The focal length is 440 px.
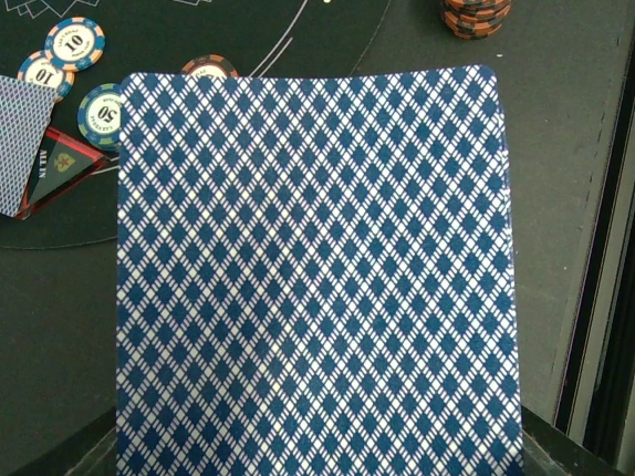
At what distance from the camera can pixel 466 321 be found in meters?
0.069

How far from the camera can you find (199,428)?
6.6 cm

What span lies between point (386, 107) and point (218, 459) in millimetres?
62

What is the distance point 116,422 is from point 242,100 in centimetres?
5.4

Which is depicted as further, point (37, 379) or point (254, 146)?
point (37, 379)

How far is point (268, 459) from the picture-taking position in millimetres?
66

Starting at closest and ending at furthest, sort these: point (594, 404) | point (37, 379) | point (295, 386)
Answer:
1. point (295, 386)
2. point (594, 404)
3. point (37, 379)

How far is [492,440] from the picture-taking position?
6.7 cm

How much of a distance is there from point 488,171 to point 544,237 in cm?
19.8

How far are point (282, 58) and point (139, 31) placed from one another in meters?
0.102

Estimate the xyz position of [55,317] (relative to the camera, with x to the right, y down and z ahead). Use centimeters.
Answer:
(-16.4, 4.9, 26.8)

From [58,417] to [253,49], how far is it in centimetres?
25.9

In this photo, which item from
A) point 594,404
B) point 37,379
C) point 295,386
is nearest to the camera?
point 295,386

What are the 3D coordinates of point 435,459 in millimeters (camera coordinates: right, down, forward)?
(18, 35, 67)

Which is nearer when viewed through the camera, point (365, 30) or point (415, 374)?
point (415, 374)

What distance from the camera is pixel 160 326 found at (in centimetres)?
6.8

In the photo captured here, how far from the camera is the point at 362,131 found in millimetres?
72

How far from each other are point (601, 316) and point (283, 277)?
0.235m

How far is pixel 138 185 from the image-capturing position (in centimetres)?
6.9

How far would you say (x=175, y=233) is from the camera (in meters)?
0.069

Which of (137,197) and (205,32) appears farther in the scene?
(205,32)

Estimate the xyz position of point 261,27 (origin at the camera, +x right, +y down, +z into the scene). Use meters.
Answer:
(-0.036, -0.136, 0.284)

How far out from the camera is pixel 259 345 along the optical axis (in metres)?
0.068
